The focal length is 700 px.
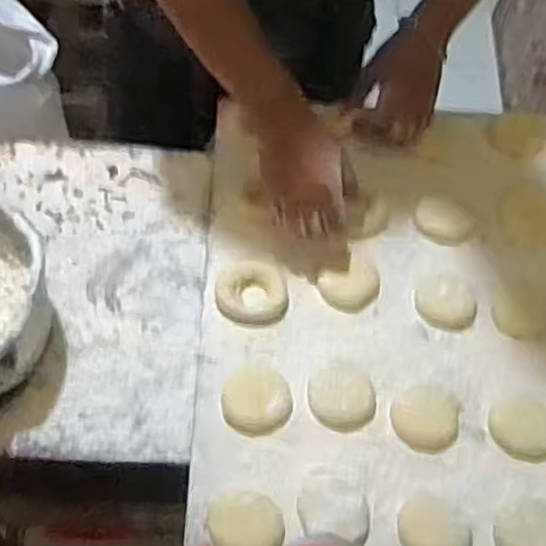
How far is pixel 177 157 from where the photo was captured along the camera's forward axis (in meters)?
0.85

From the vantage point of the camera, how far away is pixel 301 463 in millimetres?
644

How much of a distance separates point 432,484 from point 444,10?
514 mm

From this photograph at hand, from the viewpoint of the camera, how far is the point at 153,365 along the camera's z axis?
705 mm

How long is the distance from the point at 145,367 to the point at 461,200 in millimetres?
423

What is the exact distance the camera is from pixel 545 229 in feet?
2.69

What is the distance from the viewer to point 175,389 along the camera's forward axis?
0.69 metres

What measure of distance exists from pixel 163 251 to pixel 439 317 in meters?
0.31

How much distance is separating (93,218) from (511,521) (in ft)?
1.76

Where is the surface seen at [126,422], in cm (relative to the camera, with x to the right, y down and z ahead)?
(-14.4, 14.7, 66.9)

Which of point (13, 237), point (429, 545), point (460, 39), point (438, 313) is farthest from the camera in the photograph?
point (460, 39)

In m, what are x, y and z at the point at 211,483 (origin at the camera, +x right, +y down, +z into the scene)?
(-0.058, 0.197, 0.634)

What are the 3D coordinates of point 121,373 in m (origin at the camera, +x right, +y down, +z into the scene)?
(-0.155, 0.102, 0.697)

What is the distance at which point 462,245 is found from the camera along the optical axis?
0.80 m

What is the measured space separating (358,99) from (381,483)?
1.513ft

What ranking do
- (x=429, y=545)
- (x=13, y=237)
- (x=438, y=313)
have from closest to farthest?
(x=429, y=545), (x=13, y=237), (x=438, y=313)

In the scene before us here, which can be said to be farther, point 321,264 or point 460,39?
point 460,39

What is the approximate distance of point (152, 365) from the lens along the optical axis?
0.70 m

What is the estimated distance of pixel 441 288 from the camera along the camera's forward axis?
76.7 centimetres

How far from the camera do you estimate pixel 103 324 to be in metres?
0.72

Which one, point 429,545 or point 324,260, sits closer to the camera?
point 429,545

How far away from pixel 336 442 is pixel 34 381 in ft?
1.00
